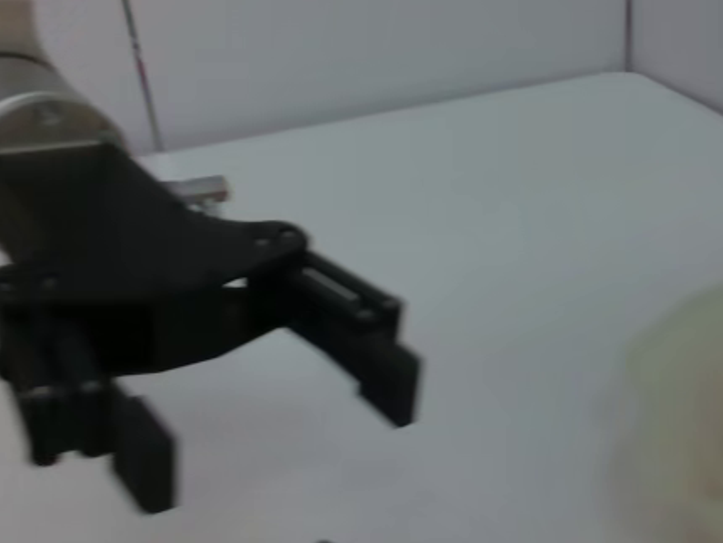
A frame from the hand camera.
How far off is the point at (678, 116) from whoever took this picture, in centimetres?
76.1 centimetres.
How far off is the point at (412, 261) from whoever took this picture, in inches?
23.5 inches.
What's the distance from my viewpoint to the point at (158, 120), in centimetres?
79.0 centimetres.
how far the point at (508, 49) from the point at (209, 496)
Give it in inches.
20.9 inches.
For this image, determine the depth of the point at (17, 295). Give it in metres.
0.257 metres.
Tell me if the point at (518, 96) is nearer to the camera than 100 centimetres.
Yes.
